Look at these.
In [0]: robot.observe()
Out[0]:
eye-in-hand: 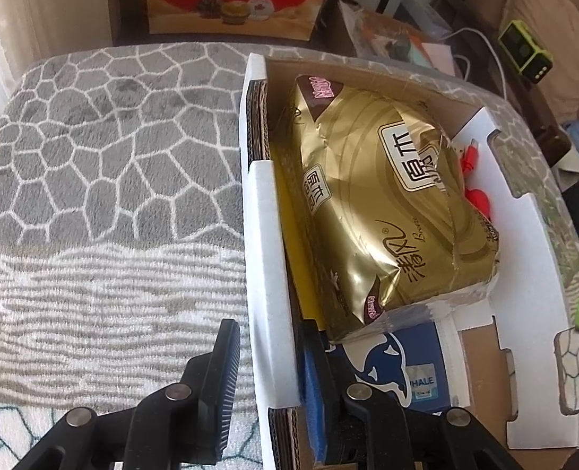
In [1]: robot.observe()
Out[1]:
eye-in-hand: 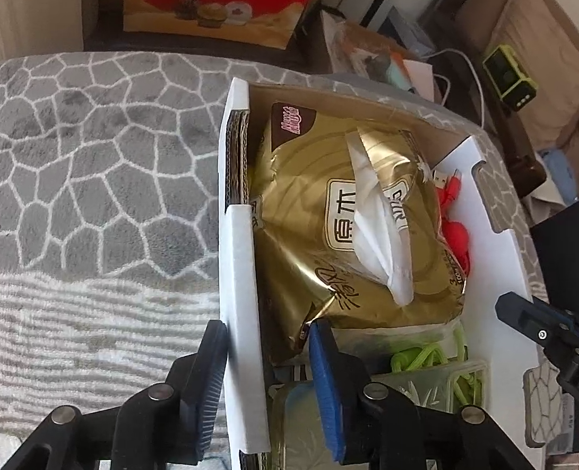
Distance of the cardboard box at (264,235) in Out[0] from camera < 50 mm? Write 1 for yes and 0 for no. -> 0
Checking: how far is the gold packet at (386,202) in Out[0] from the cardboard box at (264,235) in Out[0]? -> 54 mm
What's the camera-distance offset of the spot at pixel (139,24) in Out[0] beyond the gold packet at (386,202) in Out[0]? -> 382 mm
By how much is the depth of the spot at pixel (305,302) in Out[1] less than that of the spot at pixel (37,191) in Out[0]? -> 36 mm
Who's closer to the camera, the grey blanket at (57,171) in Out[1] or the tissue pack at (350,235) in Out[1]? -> the tissue pack
